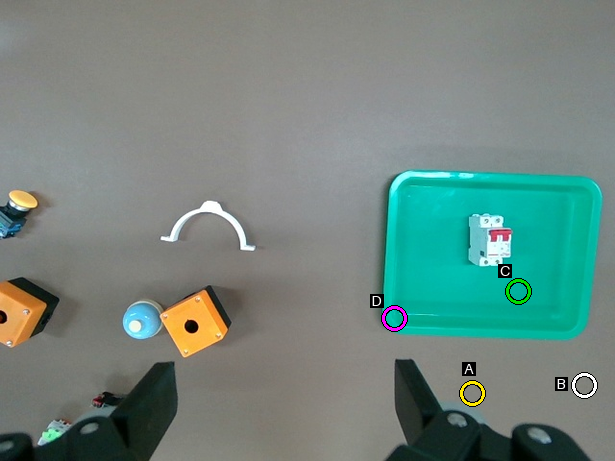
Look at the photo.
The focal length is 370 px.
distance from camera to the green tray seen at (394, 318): 60 centimeters
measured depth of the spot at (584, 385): 64 centimeters
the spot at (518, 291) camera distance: 62 centimeters
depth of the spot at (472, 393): 64 centimeters
